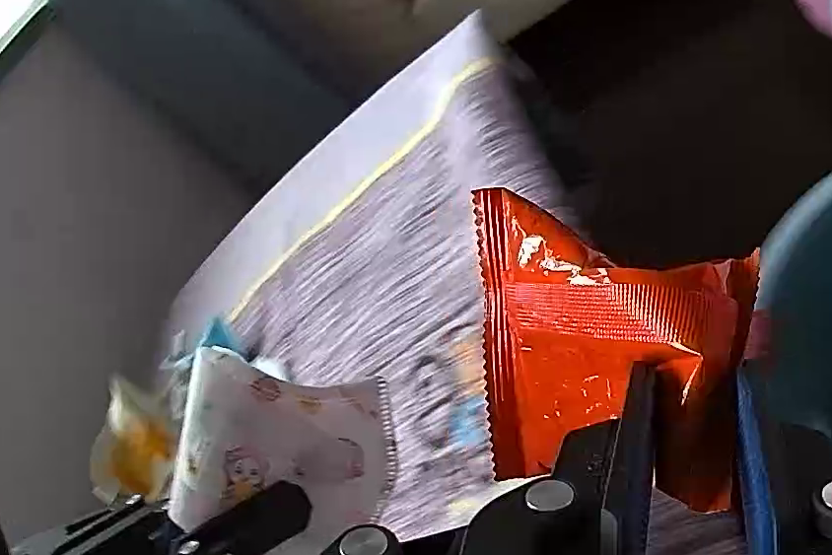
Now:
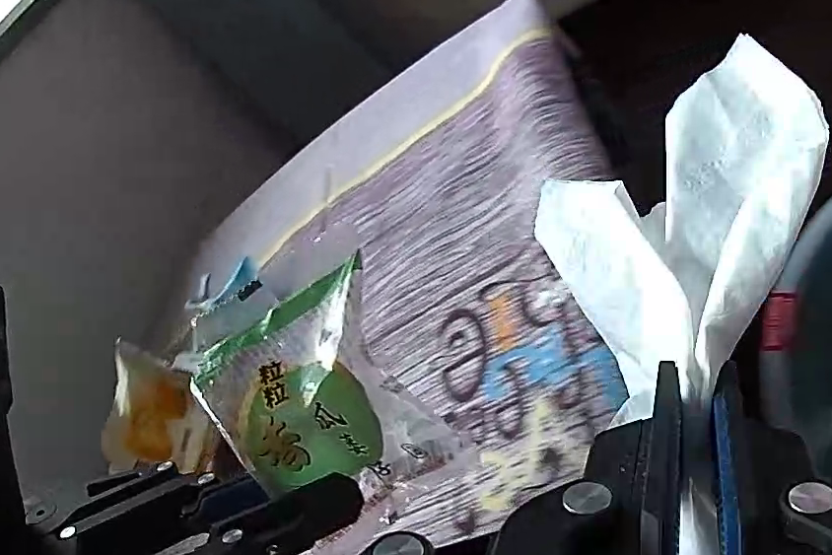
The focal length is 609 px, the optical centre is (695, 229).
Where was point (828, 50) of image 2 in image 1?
[784, 53]
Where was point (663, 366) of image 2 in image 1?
moved
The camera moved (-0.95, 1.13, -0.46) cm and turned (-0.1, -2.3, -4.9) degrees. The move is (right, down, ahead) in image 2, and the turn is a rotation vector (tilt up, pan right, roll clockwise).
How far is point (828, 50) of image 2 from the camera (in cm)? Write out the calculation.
Match in image 1: (784, 53)
Lens distortion: too large to triangulate
Estimated depth ≈ 106.1 cm
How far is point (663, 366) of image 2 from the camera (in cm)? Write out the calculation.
Match in image 1: it moved, so can't triangulate
Estimated depth ≈ 11.6 cm
